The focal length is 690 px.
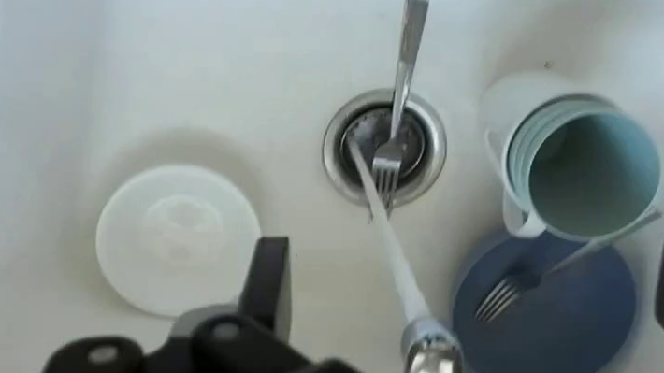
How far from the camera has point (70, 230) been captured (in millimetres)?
587

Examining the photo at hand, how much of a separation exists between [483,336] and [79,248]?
37.9cm

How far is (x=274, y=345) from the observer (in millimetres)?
112

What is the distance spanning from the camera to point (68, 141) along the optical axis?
55.4 cm

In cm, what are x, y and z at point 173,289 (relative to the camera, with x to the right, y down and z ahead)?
(-14.4, 9.3, 62.6)

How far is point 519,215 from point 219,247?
264mm

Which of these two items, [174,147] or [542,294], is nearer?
[174,147]

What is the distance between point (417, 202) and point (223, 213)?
177 mm

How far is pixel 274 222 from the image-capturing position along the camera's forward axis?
62.7 centimetres

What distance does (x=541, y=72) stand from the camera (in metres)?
0.570

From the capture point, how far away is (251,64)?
0.566 metres

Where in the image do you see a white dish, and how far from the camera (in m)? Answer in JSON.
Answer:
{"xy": [180, 240], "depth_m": 0.613}

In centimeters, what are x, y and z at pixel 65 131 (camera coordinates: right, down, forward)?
(-21.0, -4.4, 54.7)

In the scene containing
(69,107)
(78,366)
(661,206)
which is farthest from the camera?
(661,206)

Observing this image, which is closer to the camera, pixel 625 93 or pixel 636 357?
pixel 625 93

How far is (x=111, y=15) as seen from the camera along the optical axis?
52.5cm

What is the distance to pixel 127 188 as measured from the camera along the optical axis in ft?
1.941

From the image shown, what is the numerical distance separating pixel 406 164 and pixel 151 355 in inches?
20.17

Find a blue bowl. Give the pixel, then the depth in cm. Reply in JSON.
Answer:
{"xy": [548, 339], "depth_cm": 66.2}
